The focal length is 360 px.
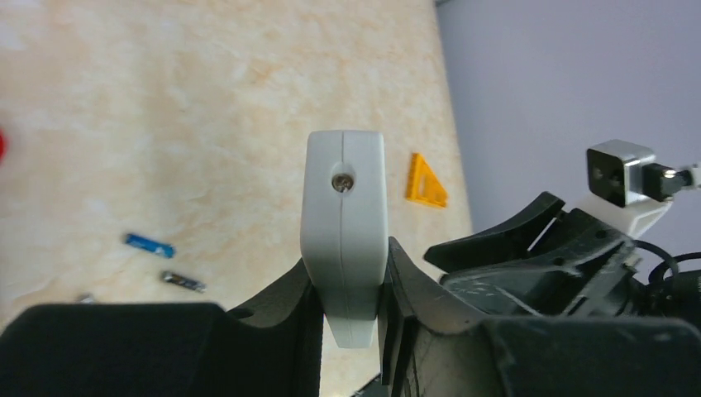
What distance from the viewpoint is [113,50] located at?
325 mm

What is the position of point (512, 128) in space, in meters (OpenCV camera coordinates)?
(0.363, -0.162, 0.826)

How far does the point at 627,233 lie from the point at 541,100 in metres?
0.619

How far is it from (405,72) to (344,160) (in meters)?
0.676

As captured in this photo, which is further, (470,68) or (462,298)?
(470,68)

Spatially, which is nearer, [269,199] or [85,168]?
[85,168]

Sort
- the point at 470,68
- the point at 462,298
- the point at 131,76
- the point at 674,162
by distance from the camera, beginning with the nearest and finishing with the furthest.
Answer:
the point at 462,298 < the point at 131,76 < the point at 674,162 < the point at 470,68

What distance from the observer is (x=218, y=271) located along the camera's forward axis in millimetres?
379

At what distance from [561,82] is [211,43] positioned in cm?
69.6

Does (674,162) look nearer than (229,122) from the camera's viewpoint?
No

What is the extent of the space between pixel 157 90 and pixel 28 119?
10.6cm

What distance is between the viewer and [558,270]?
0.239 meters

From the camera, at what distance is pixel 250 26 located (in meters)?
0.444

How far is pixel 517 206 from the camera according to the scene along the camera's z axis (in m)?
0.844

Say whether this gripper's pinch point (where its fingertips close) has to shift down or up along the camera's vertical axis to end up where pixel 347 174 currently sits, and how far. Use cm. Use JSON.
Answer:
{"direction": "up", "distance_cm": 2.5}

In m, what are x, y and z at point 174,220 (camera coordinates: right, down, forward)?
(-0.180, 0.022, 0.350)

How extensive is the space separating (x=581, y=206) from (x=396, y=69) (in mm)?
484

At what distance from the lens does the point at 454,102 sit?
0.899 meters

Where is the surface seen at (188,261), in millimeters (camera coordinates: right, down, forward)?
(-168, 63, 357)

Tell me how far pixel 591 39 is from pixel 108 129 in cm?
83.3

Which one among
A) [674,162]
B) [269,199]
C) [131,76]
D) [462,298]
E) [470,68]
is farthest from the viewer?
[470,68]

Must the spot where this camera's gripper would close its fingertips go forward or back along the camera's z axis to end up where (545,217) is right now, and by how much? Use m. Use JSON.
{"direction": "forward", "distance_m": 0.140}

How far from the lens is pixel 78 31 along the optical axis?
12.09 inches

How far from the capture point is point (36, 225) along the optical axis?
27.3 centimetres

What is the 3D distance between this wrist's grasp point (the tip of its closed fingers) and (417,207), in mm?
553

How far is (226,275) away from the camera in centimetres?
38.5

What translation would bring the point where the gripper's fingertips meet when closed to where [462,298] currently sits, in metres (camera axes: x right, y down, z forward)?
(0.075, 0.051, 0.103)
